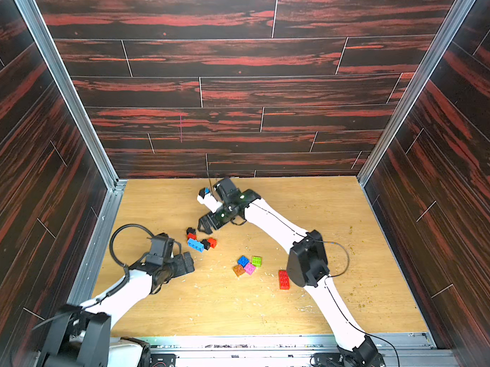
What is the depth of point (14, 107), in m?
0.68
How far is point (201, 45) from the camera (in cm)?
78.8
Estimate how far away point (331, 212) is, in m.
1.12
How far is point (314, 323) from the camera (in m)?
0.84
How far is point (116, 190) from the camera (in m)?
1.23
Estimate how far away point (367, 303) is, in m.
0.88
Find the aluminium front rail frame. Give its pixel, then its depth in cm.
(283, 366), 76.4 cm
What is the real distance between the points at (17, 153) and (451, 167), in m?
1.22
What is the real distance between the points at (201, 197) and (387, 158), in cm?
77.6
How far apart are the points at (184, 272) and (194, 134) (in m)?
0.55
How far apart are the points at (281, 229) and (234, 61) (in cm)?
55.3
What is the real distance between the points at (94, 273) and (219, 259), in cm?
46.6
